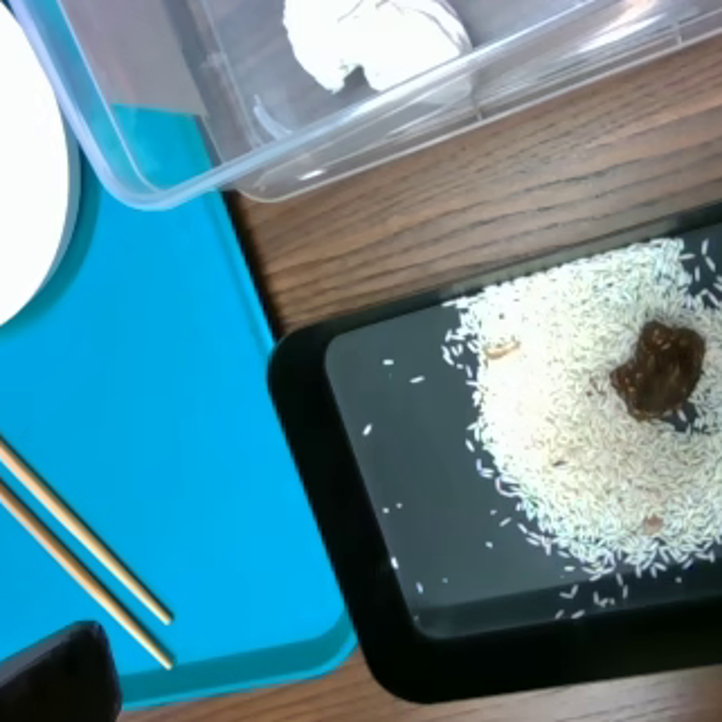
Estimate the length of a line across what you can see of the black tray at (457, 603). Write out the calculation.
Real size ≈ 19.2 cm
Opposite edges: (597, 242), (672, 665)
Size in the image = √((672 - 597)² + (665 - 242)²) = 430 px
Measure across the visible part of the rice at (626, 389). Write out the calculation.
Real size ≈ 14.6 cm
Opposite edges: (588, 260), (678, 564)
Size in the image = √((678 - 588)² + (564 - 260)²) = 317 px
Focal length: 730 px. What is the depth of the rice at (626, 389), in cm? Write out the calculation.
Distance = focal length · real size / size in the image = 730 · 14.6 / 317 = 33.6 cm
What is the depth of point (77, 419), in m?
0.393
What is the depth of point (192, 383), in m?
0.372
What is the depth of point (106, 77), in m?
0.254
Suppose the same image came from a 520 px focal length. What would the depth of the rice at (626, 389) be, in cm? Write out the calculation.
Distance = focal length · real size / size in the image = 520 · 14.6 / 317 = 23.9 cm
